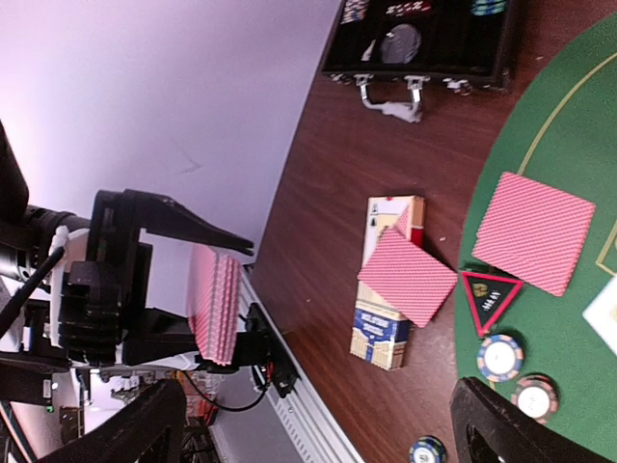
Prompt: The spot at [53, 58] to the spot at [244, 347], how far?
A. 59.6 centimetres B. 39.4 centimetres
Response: A

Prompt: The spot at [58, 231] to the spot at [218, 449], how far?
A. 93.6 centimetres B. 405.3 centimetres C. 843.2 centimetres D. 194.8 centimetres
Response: A

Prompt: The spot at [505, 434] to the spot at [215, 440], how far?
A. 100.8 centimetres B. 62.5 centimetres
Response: A

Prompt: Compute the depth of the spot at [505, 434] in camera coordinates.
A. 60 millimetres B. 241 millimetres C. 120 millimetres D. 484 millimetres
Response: A

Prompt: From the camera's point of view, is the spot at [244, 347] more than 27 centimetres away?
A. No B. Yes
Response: B

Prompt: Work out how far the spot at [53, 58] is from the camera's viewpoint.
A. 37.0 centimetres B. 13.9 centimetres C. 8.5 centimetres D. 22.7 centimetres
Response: A

